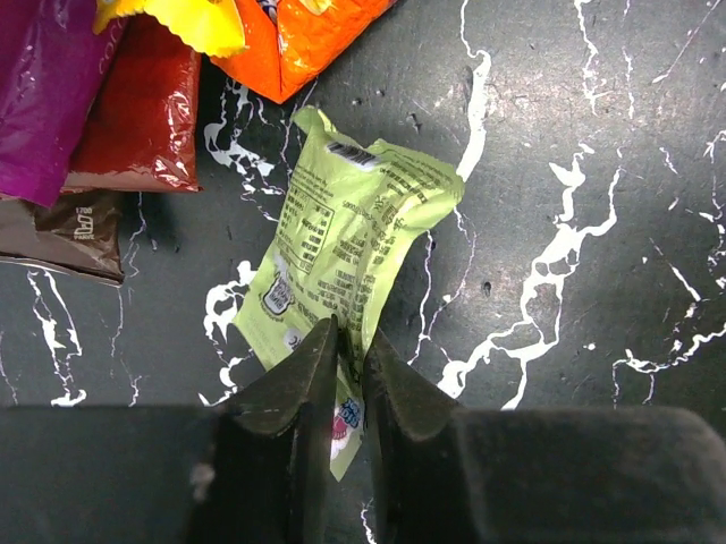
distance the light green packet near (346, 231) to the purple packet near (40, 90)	9cm.
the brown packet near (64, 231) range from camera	16cm.
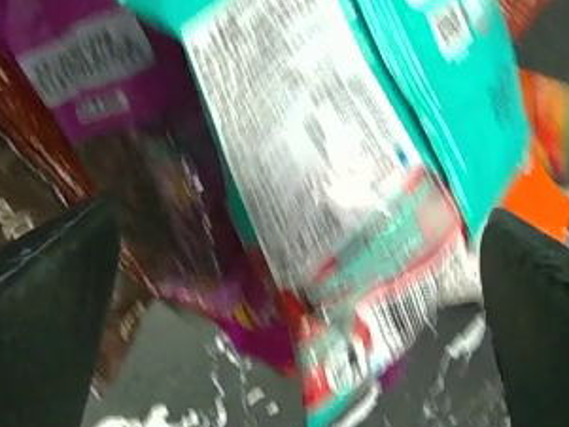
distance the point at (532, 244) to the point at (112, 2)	9cm.
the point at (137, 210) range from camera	19cm.
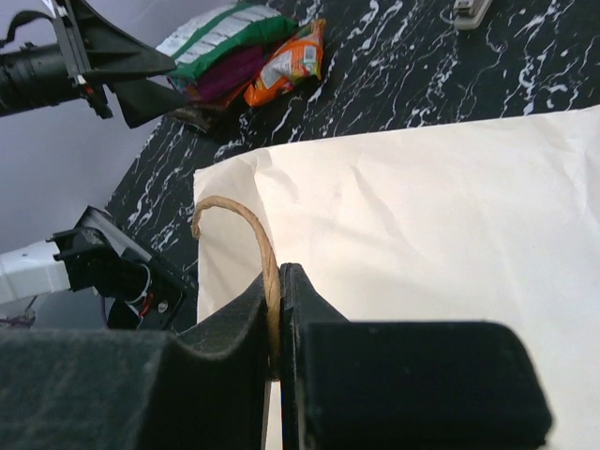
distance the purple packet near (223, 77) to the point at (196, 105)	9cm.
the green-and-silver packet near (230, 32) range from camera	57cm.
